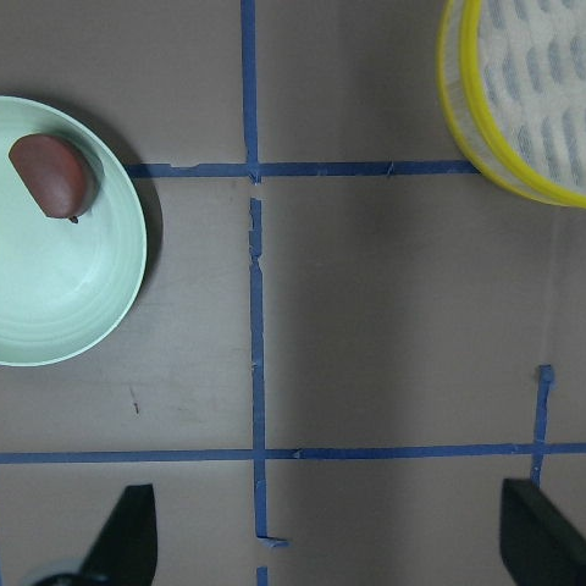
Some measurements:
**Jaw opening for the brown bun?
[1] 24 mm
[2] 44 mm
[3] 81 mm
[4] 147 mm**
[2] 44 mm

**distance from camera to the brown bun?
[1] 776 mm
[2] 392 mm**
[2] 392 mm

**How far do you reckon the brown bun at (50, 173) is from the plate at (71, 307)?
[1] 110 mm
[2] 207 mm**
[1] 110 mm

